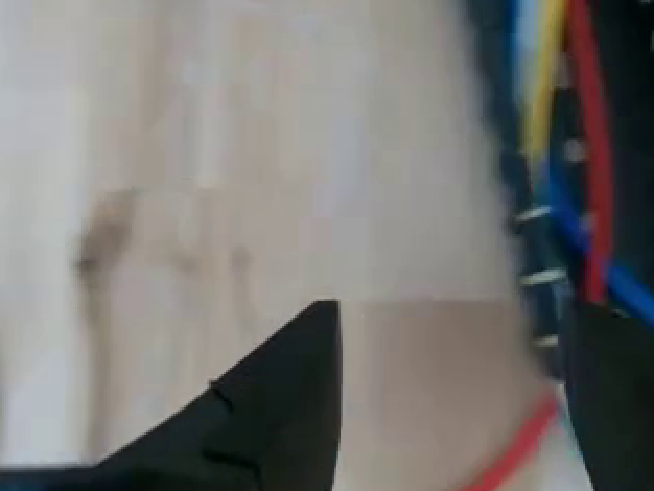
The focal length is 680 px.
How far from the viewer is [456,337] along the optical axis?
0.185 meters

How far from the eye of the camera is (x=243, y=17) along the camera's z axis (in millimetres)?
208

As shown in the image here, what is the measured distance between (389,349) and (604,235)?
0.222 ft

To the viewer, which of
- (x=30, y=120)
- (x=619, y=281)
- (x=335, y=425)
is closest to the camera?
(x=335, y=425)

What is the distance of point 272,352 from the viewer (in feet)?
0.280

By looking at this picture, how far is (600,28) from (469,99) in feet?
0.144

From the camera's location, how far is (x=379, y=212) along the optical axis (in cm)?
19.4

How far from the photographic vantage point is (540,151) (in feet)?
0.600

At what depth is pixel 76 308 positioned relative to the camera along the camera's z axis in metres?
0.205

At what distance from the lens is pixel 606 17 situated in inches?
7.41

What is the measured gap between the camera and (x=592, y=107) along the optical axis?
0.610 feet

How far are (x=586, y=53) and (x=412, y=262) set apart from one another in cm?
7.8

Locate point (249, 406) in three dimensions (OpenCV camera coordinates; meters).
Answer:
(-0.008, 0.017, 0.072)

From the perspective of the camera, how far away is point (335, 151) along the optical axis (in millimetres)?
198

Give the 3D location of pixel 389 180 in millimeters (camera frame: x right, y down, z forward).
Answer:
(18, -19, 194)

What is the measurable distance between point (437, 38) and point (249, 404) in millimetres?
152

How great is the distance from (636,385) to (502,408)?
10.7cm

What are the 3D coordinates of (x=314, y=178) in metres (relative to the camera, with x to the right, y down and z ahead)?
(-0.003, -0.020, 0.198)

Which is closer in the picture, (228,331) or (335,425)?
(335,425)

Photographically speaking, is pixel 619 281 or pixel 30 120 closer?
pixel 619 281

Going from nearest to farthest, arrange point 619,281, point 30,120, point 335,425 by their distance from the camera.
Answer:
1. point 335,425
2. point 619,281
3. point 30,120

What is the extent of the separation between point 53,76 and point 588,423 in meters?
0.189

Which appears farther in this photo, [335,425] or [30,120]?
[30,120]
